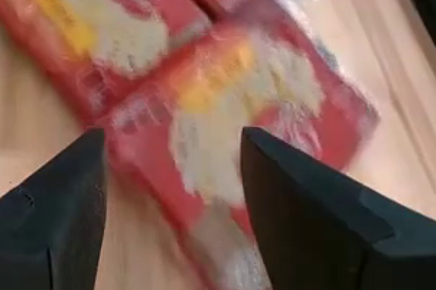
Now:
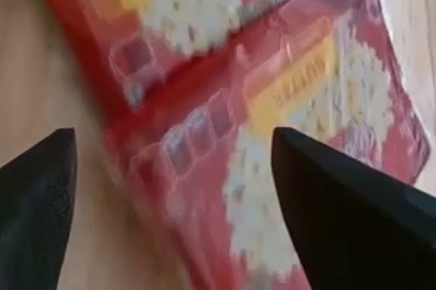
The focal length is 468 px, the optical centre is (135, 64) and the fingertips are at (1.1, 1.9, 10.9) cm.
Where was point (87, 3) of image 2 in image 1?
[56, 55]
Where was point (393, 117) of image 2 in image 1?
[324, 94]
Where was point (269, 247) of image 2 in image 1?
[219, 185]
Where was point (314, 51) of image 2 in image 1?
[233, 56]
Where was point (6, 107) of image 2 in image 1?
[22, 123]
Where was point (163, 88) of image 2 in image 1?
[117, 94]
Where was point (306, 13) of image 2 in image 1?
[223, 34]
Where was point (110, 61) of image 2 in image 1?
[77, 85]
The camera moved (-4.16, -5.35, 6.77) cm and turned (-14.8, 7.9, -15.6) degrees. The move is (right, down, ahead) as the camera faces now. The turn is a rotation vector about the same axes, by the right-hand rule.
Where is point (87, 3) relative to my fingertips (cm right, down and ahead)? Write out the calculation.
In image 1: (56, 55)
Lens distortion: small
With the camera's turn undone = (56, 55) rotated by (14.8, -7.9, 15.6) degrees = (6, -103)
Shift in y = -103 − 3 = -106 px
Pixels from centre = -103 − 64 = -167 px
Depth = (focal length × move down − pixels from centre × move ahead) ÷ shift = (468 × (-5.35) − (-167) × 6.77) ÷ (-106) = (-2503.8 − (-1130.59)) ÷ (-106) = -1373.21 ÷ (-106) = 13.0 cm
Right of the camera = (x − centre x) × depth ÷ focal length = (87 − 135) × 13.0 ÷ 468 = -1.3 cm
Down from the camera = (y − centre y) × depth ÷ focal length = (3 − 64) × 13.0 ÷ 468 = -1.7 cm
Offset = (right, down, depth) − fingertips = (-1.3, -1.7, 13.0) − (1.1, 1.9, 10.9) = (-2.4, -3.6, 2.1) cm
Between the fingers? no
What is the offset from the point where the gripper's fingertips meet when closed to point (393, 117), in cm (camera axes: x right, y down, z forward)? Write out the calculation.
In image 1: (324, 94)
Lens distortion: small
With the camera's turn undone = (324, 94) rotated by (14.8, -7.9, 15.6) degrees = (255, 14)
Shift in x = 255 − 393 = -138 px
Pixels from centre = 255 − 135 = 120 px
Depth = (focal length × move right − pixels from centre × move ahead) ÷ shift = (468 × (-4.16) − 120 × 6.77) ÷ (-138) = (-1946.88 − 812.4) ÷ (-138) = -2759.28 ÷ (-138) = 20.0 cm
Right of the camera = (x − centre x) × depth ÷ focal length = (393 − 135) × 20.0 ÷ 468 = 11.0 cm
Down from the camera = (y − centre y) × depth ÷ focal length = (117 − 64) × 20.0 ÷ 468 = 2.3 cm
Offset = (right, down, depth) − fingertips = (11.0, 2.3, 20.0) − (1.1, 1.9, 10.9) = (9.9, 0.4, 9.1) cm
Between the fingers? no
